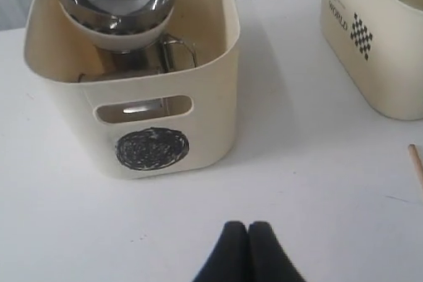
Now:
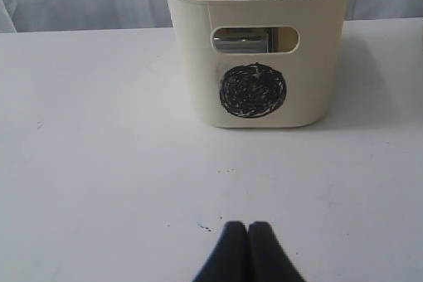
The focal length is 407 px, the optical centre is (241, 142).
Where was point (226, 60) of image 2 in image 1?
[117, 130]
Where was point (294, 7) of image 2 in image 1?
[181, 79]
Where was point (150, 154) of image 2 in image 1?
[52, 231]
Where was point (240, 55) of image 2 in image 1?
[131, 123]
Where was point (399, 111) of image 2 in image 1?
[303, 128]
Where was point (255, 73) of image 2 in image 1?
[152, 135]
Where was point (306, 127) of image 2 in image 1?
[215, 162]
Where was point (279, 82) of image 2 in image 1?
[179, 138]
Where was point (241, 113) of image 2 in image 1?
[145, 167]
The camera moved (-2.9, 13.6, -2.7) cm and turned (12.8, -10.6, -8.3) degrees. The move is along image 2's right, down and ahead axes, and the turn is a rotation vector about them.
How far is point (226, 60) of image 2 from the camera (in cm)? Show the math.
Same point in image 1: (117, 130)
Lens distortion: small
Corrected for the turn = (117, 130) rotated by (-12.8, 10.6, 8.3) degrees = (191, 208)
Shift in y = 208 - 60 = 148 px
Pixels from centre = 208 - 142 = 66 px
Depth = (focal length * move down - pixels from centre * move ahead) / shift = (407 * 13.6 - 66 * (-2.7)) / 148 = (5535.2 - (-178.2)) / 148 = 5713.4 / 148 = 38.6 cm
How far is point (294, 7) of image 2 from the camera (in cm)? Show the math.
Same point in image 1: (181, 79)
Lens distortion: small
Corrected for the turn = (181, 79) rotated by (-12.8, 10.6, 8.3) degrees = (260, 168)
Shift in y = 168 - 7 = 161 px
Pixels from centre = 168 - 142 = 26 px
Depth = (focal length * move down - pixels from centre * move ahead) / shift = (407 * 13.6 - 26 * (-2.7)) / 161 = (5535.2 - (-70.2)) / 161 = 5605.4 / 161 = 34.8 cm
